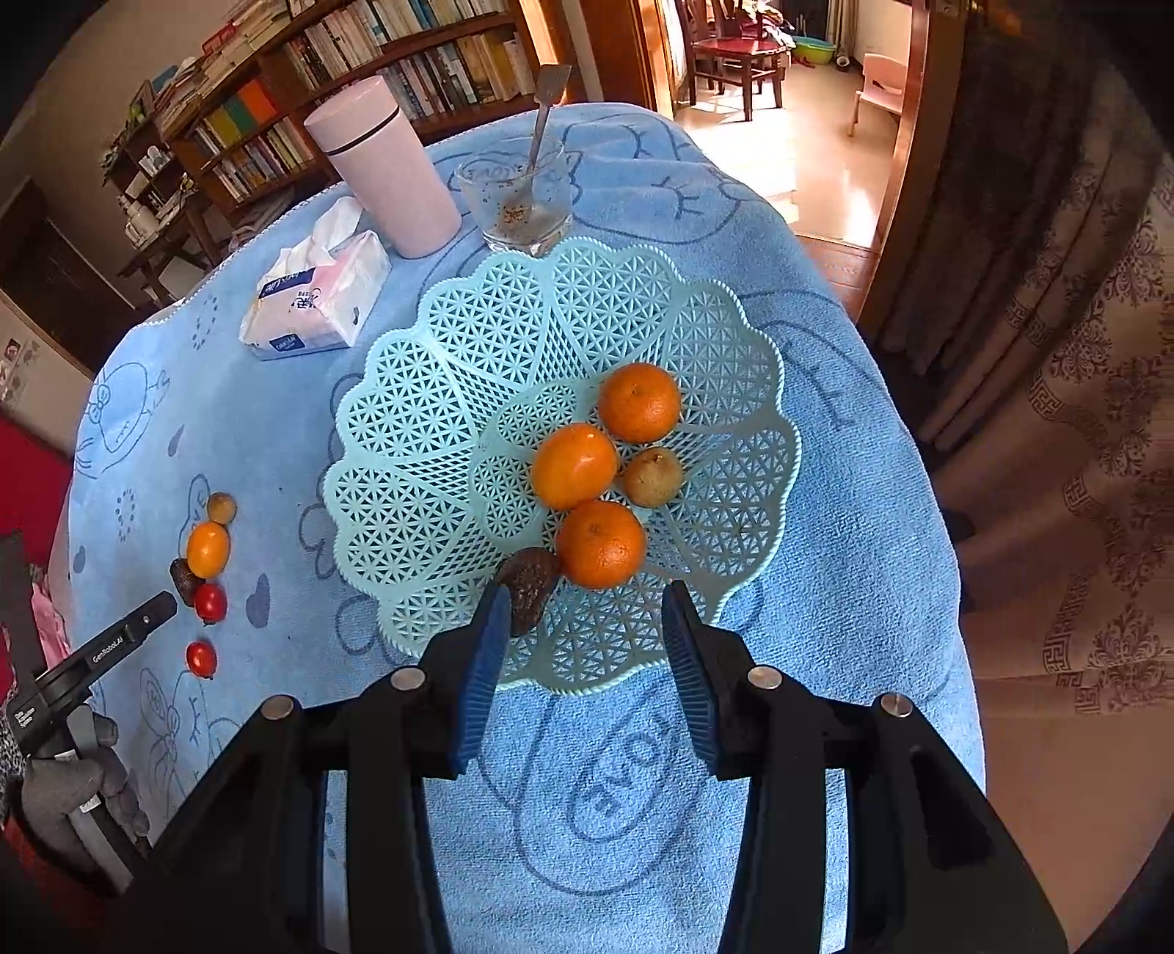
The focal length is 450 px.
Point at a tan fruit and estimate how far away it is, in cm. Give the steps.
Pixel: (654, 475)
Opposite edges: (626, 495), (679, 460)
Apparent size = √((679 − 626)² + (495 − 460)²) = 64 px
Real size ≈ 2.8 cm
Depth = focal length × real size / apparent size = 450 × 2.8 / 64 = 19.7 cm
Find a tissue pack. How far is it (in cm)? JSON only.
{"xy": [320, 306], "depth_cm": 26.5}
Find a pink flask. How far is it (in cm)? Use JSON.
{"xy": [360, 127], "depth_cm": 20.2}
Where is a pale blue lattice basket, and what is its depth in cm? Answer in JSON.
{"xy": [507, 356], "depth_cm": 25.1}
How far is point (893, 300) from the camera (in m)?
0.51
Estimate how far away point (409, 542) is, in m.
0.21
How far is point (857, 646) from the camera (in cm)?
15.6
